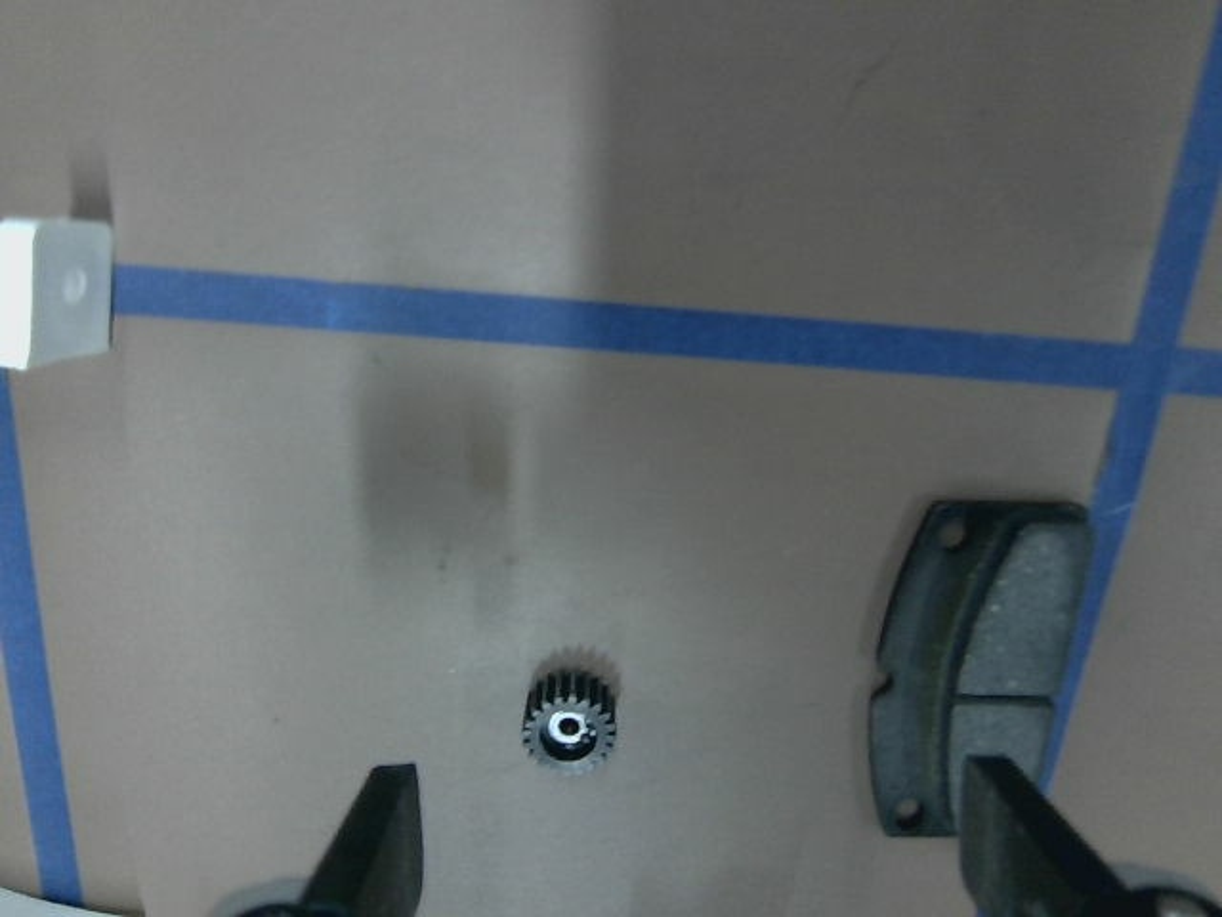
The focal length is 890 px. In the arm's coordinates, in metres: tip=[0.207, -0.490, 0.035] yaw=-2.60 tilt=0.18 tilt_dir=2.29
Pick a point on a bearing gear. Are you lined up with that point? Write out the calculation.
Bearing gear: at (569, 705)
Where the gripper would land: (663, 647)
Error right in the image ≈ -0.023 m
Error up in the image ≈ -0.009 m
Image right, in the arm's axes = (cos(yaw), sin(yaw)) = (cos(-2.60), sin(-2.60)) = (-0.857, -0.516)
Image up, in the arm's axes = (-sin(yaw), cos(yaw)) = (0.516, -0.857)
Move = error right × image right + error up × image up = -0.023 × (-0.857, -0.516) + (-0.009) × (0.516, -0.857) = (0.015, 0.020) m
New position = tip + move = (0.207, -0.490) + (0.015, 0.020) = (0.222, -0.470) m
Length of the move = √(0.015² + 0.020²) = 0.025 m
Lined up (within 0.02 m)? 0.025 ≥ 0.02, so no
